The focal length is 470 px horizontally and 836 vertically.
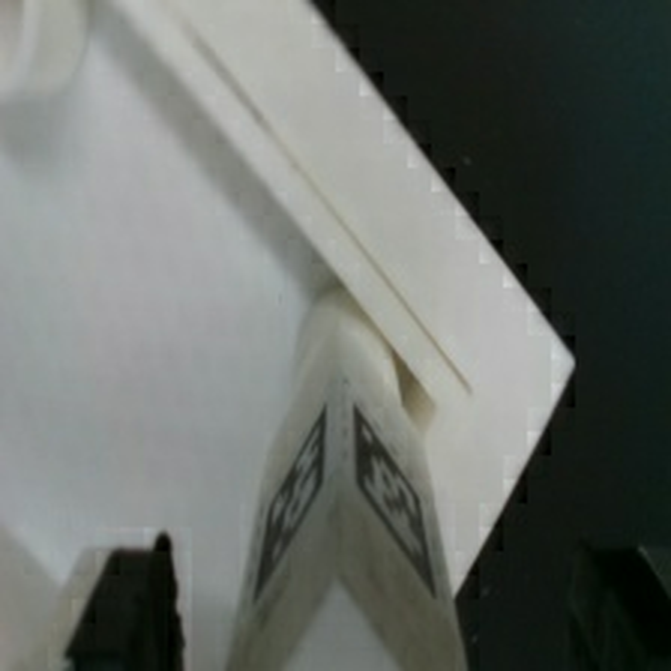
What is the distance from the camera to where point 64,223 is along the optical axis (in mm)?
154

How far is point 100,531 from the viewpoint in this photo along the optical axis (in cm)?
17.3

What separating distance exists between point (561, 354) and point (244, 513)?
0.109 m

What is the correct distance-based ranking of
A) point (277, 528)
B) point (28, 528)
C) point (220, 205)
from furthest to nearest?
1. point (28, 528)
2. point (220, 205)
3. point (277, 528)

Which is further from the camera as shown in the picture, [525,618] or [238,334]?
[525,618]

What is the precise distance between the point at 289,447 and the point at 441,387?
0.153 ft

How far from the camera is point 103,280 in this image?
0.157m

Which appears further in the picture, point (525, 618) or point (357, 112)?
point (525, 618)

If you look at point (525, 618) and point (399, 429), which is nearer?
point (399, 429)

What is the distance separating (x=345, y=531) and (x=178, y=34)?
86 millimetres

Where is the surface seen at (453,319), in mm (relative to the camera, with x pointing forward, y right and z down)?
(131, 31, -2)

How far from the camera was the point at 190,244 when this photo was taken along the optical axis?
0.154 meters

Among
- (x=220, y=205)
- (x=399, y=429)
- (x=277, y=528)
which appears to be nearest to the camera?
(x=277, y=528)

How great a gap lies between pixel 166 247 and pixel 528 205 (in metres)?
0.118

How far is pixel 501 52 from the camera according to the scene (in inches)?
5.75

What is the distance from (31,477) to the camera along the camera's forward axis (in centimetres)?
16.9

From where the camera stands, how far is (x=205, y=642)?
180mm

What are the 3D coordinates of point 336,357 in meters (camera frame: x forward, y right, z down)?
(0.118, -0.001, 0.004)

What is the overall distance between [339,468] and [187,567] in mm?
114

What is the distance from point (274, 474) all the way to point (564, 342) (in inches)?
4.13

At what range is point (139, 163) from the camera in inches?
5.91

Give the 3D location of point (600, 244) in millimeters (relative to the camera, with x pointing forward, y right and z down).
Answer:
(156, 85, -16)

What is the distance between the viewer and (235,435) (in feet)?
0.543
